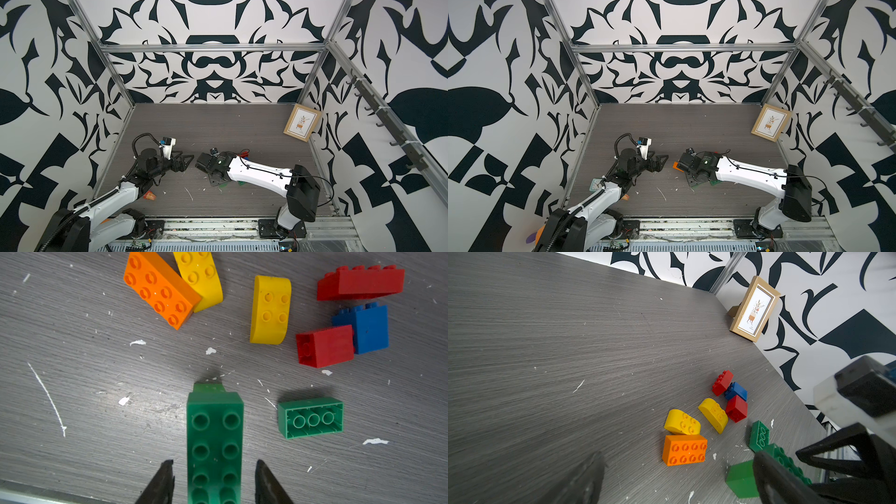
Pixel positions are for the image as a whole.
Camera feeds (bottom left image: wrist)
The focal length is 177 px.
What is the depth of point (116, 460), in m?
0.20
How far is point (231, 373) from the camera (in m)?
0.19
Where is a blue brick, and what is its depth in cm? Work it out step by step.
Pixel: (367, 330)
Endpoints: (357, 306), (368, 351)
Apparent span = √((368 - 357)² + (351 - 306)²) = 46 px
Real span ≈ 4.2 cm
Depth = focal length · real span / apparent span = 177 · 4.2 / 46 = 16.2 cm
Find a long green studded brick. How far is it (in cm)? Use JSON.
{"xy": [214, 426], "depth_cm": 8.6}
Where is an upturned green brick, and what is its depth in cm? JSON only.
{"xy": [311, 418], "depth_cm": 19.3}
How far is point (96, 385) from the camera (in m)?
0.18
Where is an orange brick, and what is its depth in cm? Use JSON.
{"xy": [159, 287], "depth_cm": 14.9}
